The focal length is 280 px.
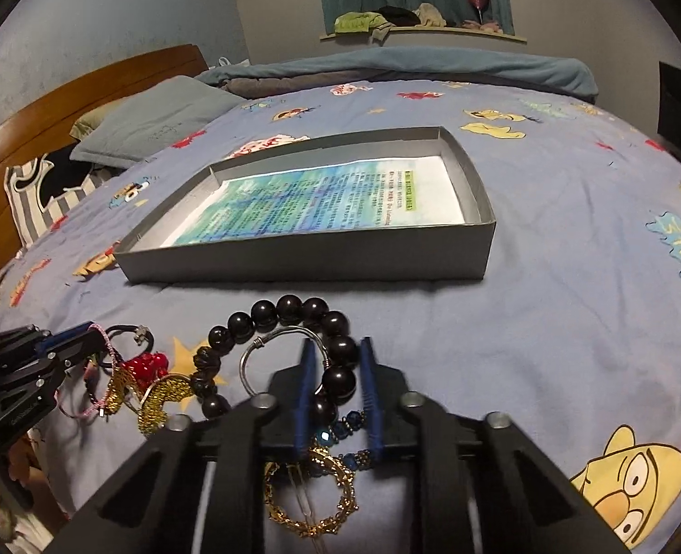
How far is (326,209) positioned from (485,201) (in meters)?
0.131

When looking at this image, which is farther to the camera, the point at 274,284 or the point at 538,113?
the point at 538,113

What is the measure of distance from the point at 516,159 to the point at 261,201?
0.930ft

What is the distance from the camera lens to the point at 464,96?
0.566 meters

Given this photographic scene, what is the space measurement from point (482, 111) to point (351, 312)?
0.532 m

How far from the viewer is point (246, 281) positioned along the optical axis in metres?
0.173

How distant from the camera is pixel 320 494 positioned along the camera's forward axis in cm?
8.4

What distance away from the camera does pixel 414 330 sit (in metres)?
0.127

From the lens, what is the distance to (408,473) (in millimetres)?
82

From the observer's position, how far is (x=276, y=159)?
1.006 ft

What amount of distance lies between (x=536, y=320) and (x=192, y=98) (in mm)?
1266

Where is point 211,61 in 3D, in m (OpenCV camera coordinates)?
(-0.894, -1.514, 1.380)

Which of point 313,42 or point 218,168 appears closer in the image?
point 218,168

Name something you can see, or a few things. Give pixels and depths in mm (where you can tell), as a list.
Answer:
- grey box (302,259): 150 mm
- black bead bracelet (288,311)
- gold ring-shaped hair clip (311,496)

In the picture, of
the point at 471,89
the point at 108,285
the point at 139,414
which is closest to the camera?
the point at 139,414

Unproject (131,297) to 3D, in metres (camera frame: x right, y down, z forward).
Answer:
(-0.177, 0.017, 0.191)

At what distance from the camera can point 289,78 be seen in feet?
3.171

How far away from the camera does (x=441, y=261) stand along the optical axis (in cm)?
13.5
